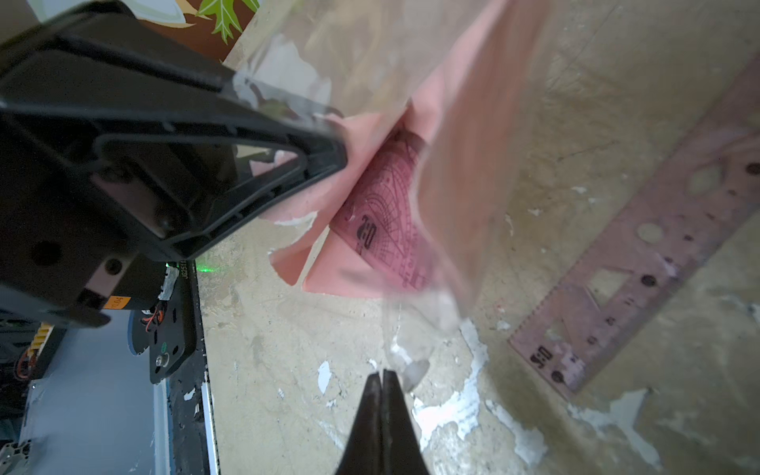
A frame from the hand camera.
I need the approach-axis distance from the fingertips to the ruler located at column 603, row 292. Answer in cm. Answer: 3 cm
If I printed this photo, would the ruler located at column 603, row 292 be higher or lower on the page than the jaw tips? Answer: Higher
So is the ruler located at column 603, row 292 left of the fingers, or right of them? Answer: Right
